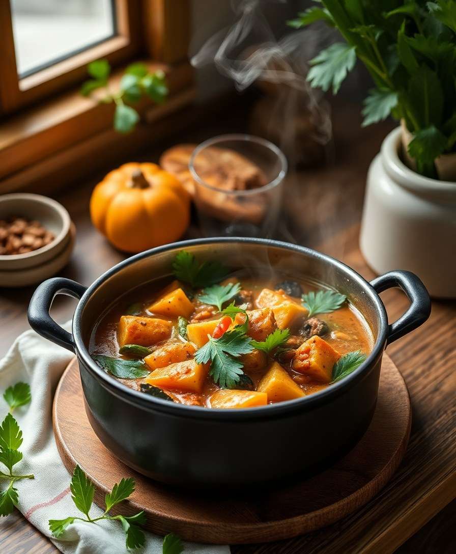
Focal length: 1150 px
Seen from the camera, the diced squash piece at (179, 376) lies at a depth of 0.86 m.
Of the parsley sprig at (197, 270) and the orange pumpkin, the lower depth value goes to the parsley sprig.
The z-distance from the camera to the spot at pixel (442, 339) is 1.06 m.
Of the spot at pixel (209, 38) and the green herb garnish at (111, 501), the one sitting further away is the spot at pixel (209, 38).
